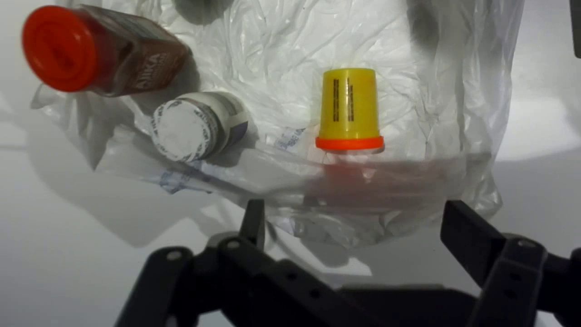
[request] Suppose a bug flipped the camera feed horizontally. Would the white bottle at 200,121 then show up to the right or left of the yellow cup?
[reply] right
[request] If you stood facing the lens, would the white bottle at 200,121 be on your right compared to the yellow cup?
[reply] yes
